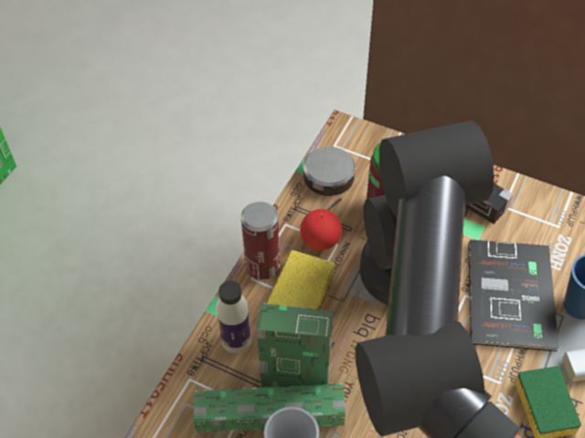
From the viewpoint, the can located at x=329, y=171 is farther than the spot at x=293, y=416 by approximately 282 mm.
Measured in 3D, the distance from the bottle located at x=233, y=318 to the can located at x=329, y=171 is 344 mm.
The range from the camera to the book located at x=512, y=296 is 1251 mm.
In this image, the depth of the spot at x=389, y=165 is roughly 1035 mm.
